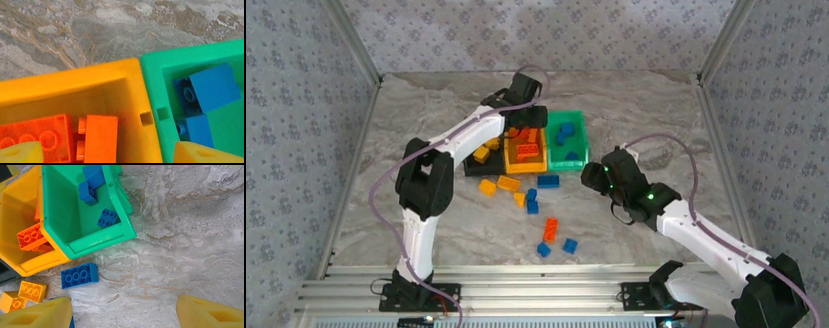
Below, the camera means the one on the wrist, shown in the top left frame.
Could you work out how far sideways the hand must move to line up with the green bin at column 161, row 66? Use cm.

right 3.1 cm

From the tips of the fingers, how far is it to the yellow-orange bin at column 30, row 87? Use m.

0.054 m

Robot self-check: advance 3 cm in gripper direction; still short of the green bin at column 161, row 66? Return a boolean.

true

